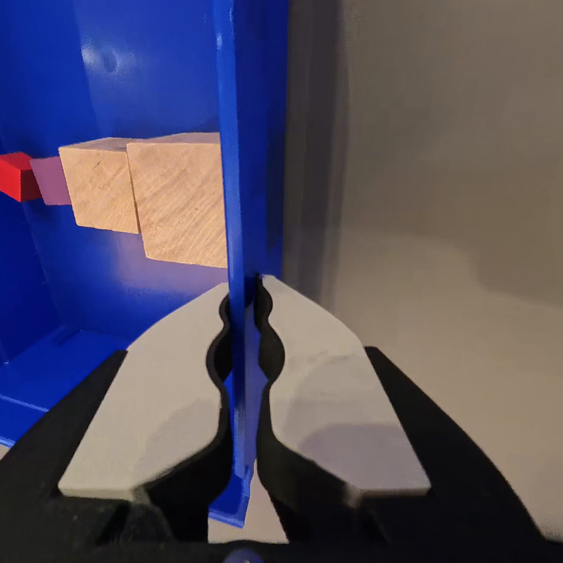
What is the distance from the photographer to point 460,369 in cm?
21.1

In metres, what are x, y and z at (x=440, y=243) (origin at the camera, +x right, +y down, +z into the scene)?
(0.075, -0.017, 0.188)

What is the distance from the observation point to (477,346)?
20.4 cm

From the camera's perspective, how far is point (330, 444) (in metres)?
0.069

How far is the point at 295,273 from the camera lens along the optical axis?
0.215 metres

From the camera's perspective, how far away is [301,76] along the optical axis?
0.176 m

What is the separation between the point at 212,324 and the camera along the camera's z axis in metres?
0.100

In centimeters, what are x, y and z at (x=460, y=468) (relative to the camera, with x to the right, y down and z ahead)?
(3.2, 3.4, 6.7)

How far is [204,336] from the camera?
9.6 centimetres

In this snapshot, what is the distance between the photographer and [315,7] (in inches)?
6.50

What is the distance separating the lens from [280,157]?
157 millimetres
